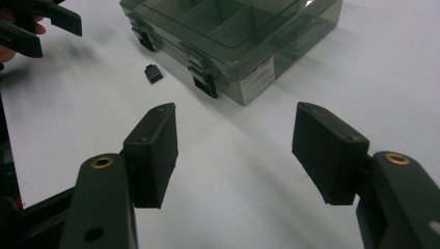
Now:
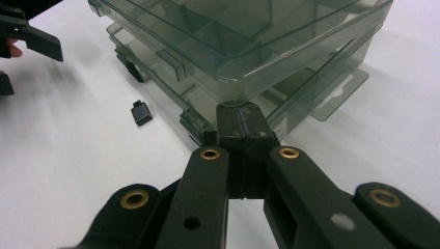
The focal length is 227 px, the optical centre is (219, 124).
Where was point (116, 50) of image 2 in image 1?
[132, 22]
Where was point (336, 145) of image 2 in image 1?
[315, 84]
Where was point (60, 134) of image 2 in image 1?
[81, 95]
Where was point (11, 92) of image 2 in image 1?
[40, 55]
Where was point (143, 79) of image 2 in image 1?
[154, 49]
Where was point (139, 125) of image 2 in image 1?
[152, 82]
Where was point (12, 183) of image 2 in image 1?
[41, 134]
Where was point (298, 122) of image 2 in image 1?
[285, 70]
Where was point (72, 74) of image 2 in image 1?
[88, 51]
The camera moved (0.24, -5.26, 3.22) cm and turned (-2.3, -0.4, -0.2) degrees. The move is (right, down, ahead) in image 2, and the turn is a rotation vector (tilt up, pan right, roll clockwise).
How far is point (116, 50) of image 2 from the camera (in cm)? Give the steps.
Same point in image 1: (132, 22)
Lens distortion: small
Without the rotation = (132, 22) rotated by (2.3, 0.4, 0.2) degrees = (133, 11)
Disparity in y = 11 - 50 = -39 px
Pixels from centre = 11 - 124 = -113 px
Depth = (focal length * move down - pixels from centre * move ahead) / disparity = (227 * (-5.26) - (-113) * 3.22) / (-39) = (-1194.02 - (-363.86)) / (-39) = -830.16 / (-39) = 21.3 cm
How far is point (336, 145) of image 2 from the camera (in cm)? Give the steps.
Same point in image 1: (315, 84)
Lens distortion: small
Without the rotation = (315, 84) rotated by (2.3, 0.4, 0.2) degrees = (318, 75)
Disparity in y = 75 - 145 = -70 px
Pixels from centre = 75 - 124 = -49 px
Depth = (focal length * move down - pixels from centre * move ahead) / disparity = (227 * (-5.26) - (-49) * 3.22) / (-70) = (-1194.02 - (-157.78)) / (-70) = -1036.24 / (-70) = 14.8 cm
